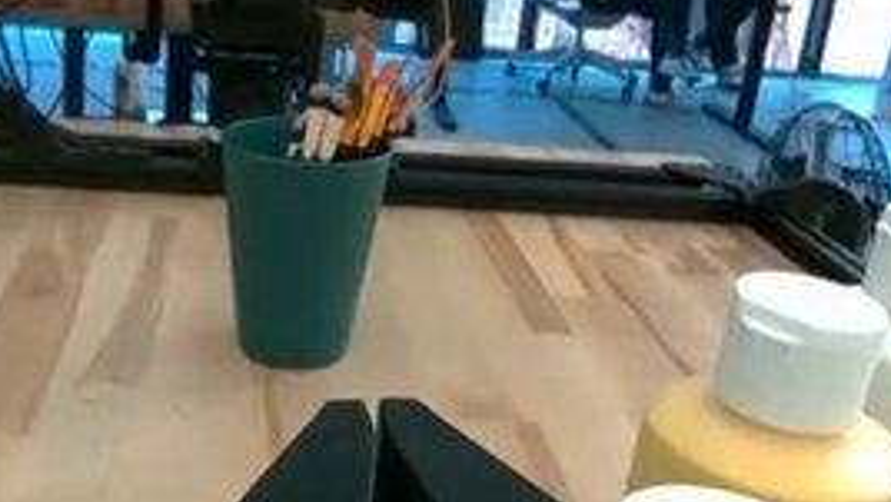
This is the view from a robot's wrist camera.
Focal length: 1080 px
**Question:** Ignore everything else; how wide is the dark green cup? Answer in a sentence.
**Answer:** To grasp the dark green cup, the gripper must open about 64 millimetres.

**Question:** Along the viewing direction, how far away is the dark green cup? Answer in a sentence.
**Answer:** Seen from the camera, the dark green cup lies at a depth of 478 millimetres.

